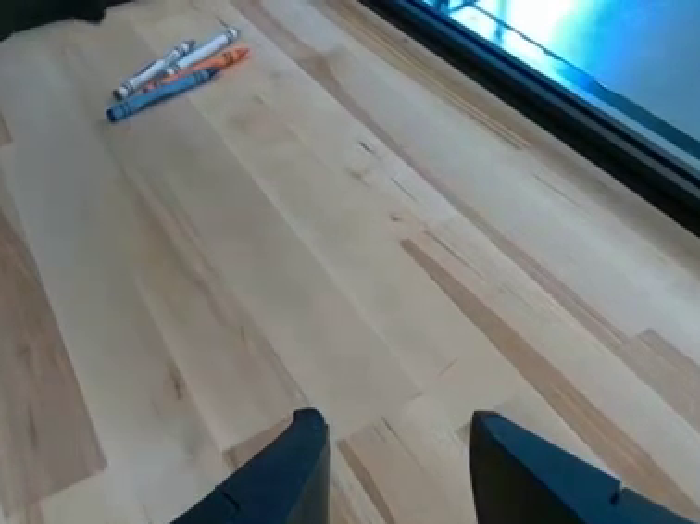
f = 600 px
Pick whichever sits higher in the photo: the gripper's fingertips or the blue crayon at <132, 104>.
the blue crayon at <132, 104>
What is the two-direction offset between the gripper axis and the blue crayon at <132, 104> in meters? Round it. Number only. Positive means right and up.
[-0.17, +0.06]
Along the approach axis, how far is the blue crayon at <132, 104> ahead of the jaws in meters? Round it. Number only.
0.36
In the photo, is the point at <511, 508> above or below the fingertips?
below
